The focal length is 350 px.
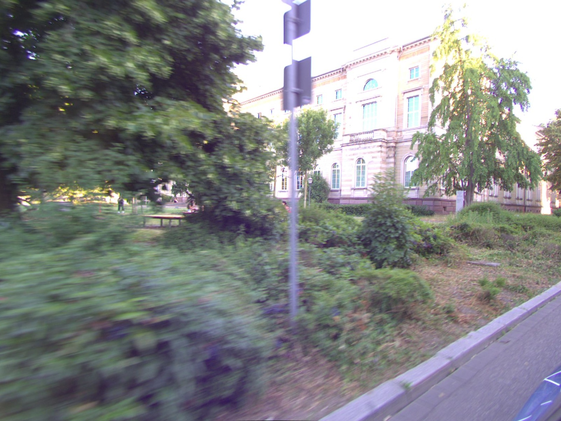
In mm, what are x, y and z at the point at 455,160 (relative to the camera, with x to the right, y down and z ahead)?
(15601, -4285, 31132)

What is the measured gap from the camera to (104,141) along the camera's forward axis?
17.1 ft

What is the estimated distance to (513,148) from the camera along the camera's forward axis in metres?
25.5

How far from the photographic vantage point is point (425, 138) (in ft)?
109

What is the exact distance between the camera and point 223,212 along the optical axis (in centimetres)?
590

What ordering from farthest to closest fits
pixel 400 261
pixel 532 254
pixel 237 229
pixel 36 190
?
pixel 532 254 → pixel 400 261 → pixel 237 229 → pixel 36 190

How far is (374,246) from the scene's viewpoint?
22.8ft

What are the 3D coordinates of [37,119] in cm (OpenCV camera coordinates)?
(-311, -112, 441)

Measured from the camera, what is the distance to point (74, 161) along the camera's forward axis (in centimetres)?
407

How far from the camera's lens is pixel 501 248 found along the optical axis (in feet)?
30.6

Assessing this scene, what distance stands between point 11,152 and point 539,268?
1012 cm

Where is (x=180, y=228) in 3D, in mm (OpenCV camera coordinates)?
(-1672, 293, 5771)

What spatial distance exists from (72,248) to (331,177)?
43.1 metres

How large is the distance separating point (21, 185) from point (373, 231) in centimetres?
563

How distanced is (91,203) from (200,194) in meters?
2.20

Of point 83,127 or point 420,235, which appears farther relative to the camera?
point 420,235

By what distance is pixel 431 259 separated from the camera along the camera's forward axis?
27.1 ft

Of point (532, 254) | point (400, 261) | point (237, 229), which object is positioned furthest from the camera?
point (532, 254)

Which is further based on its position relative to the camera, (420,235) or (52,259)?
(420,235)

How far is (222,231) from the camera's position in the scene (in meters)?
6.26

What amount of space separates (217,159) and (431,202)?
33.6 m

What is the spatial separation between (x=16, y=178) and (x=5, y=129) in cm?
93
